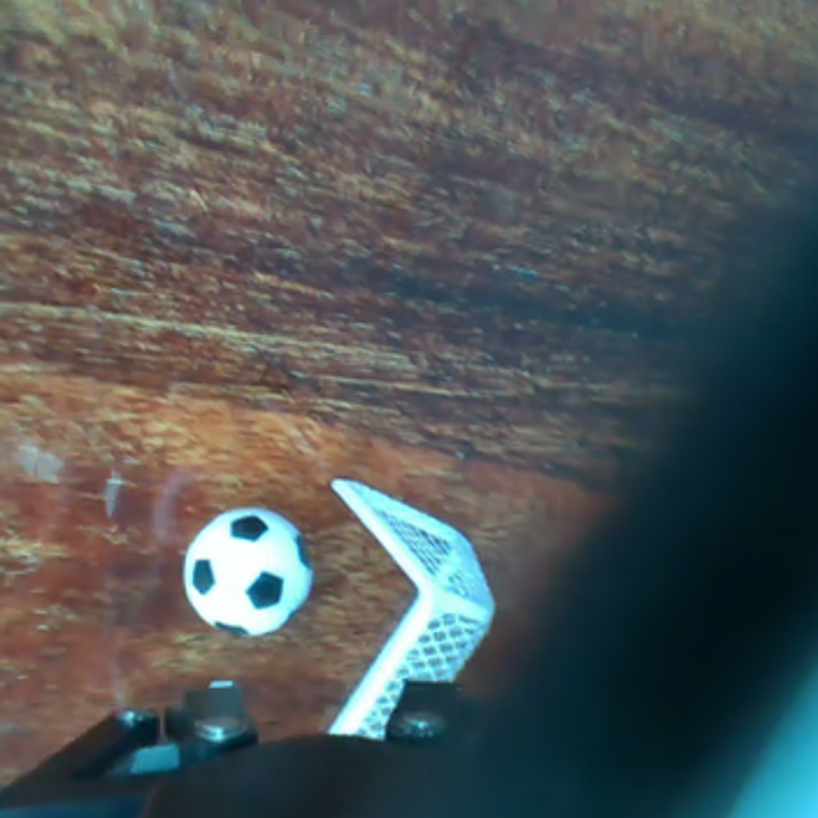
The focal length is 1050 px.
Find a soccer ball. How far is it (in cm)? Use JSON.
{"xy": [249, 577], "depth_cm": 28.2}
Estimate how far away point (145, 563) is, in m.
0.30
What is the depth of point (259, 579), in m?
0.28
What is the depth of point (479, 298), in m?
0.32
